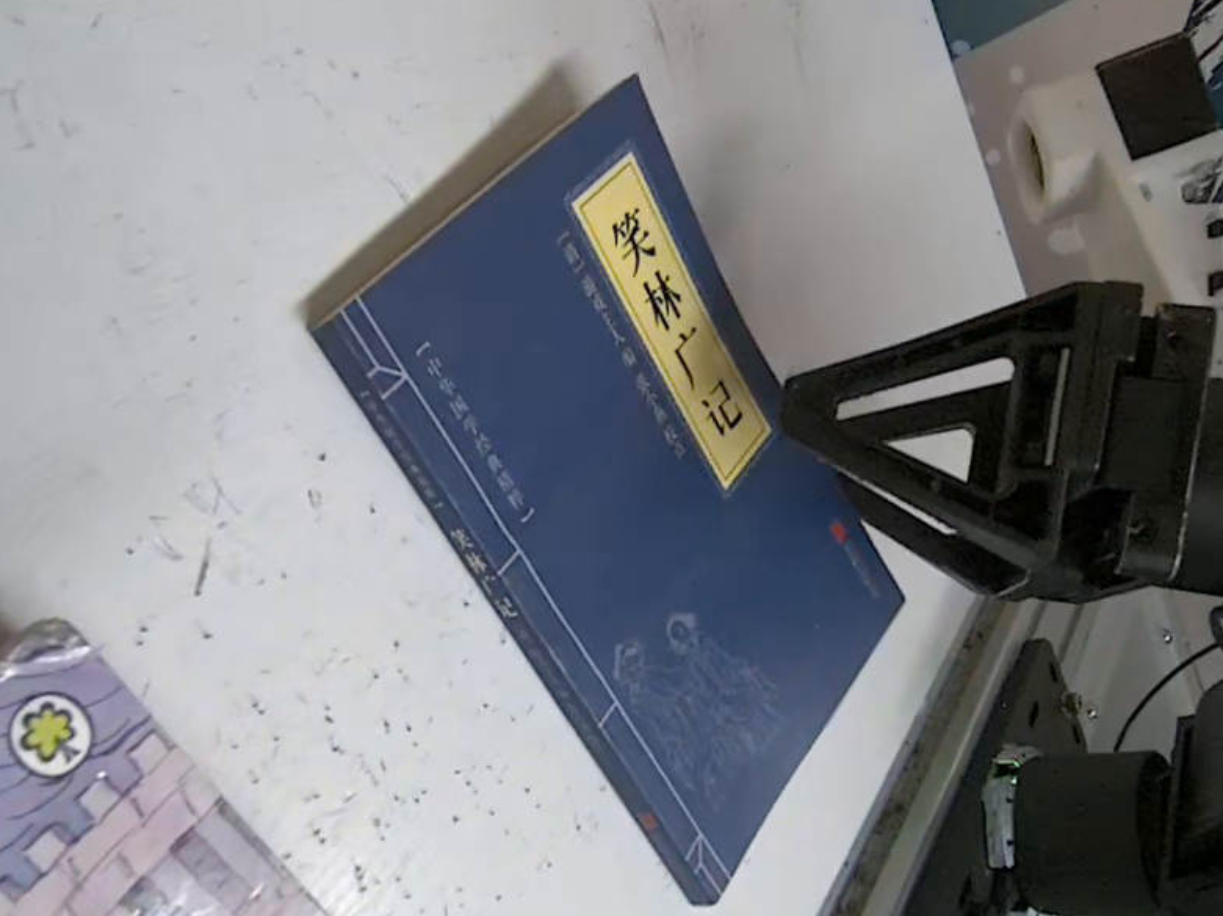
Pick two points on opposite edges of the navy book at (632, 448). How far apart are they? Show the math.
True size ≈ 18.7 cm
Edge pixels: (471, 200), (818, 733)
Size in the image = √((818 - 471)² + (733 - 200)²) = 636 px
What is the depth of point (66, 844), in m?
0.179
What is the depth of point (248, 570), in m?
0.222
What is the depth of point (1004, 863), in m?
0.435
